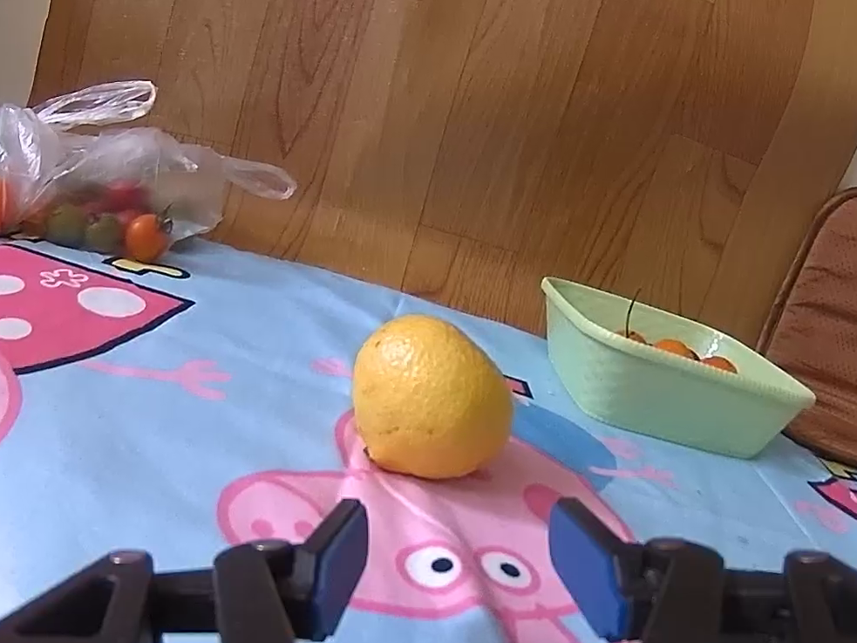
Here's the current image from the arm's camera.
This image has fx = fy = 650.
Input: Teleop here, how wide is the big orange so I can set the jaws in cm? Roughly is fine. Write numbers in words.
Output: six centimetres
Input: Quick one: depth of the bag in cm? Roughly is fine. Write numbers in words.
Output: thirty-five centimetres
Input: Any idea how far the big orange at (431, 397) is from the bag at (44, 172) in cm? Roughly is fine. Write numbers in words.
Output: thirty-two centimetres
